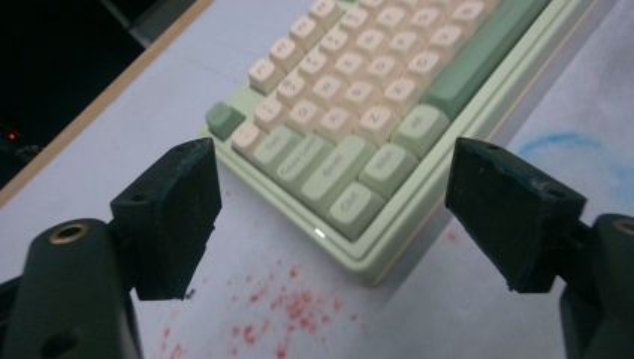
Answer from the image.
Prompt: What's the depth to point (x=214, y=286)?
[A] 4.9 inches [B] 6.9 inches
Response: B

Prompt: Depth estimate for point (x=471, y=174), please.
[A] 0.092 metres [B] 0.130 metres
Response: A

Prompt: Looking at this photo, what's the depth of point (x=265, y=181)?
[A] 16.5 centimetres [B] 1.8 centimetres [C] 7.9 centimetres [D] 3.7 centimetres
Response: A

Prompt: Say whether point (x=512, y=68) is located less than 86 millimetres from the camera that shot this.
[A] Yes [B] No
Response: B

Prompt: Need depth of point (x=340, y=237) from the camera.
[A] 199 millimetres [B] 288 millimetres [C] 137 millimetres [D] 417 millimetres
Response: C

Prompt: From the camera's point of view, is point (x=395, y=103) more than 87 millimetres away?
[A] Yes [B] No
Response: A

